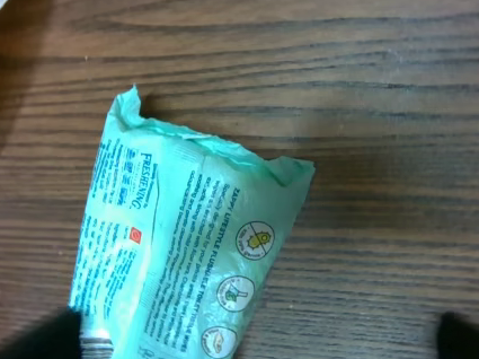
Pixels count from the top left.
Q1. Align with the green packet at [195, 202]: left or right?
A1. left

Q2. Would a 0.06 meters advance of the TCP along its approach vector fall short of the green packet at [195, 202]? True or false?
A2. false

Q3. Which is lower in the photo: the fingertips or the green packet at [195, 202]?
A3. the fingertips

